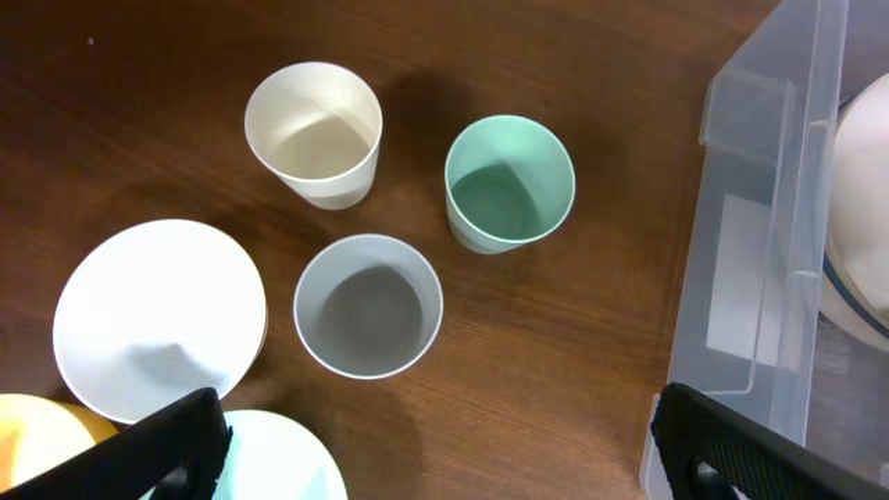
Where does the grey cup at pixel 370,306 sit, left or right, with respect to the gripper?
left
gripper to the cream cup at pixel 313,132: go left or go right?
left
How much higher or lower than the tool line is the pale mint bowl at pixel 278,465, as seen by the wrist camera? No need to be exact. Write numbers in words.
down by eighteen centimetres
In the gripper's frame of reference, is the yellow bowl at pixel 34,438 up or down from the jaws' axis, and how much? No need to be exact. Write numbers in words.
down by fifteen centimetres
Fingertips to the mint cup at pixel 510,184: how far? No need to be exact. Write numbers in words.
twenty-six centimetres
